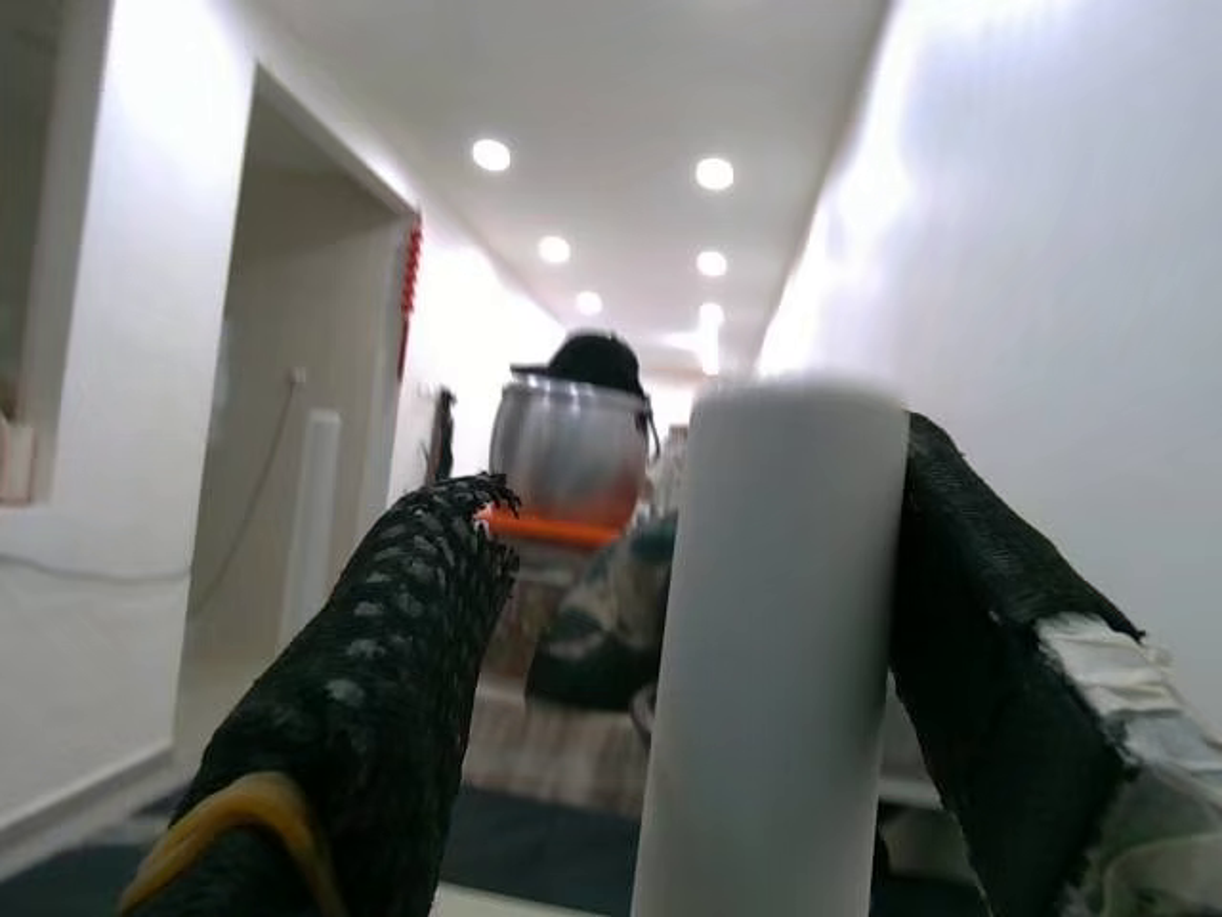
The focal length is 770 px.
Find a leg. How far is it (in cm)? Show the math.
Position in the image: (774, 650)
Opposite edges: (663, 643), (887, 662)
Size in the image = sqrt((887 - 663)**2 + (662 - 643)**2) = 225 px
Real size ~ 2.5 cm
Depth = focal length * real size / size in the image = 770 * 2.5 / 225 = 8.6 cm
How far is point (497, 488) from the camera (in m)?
0.102
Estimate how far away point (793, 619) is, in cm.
7.9
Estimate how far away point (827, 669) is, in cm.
8.0
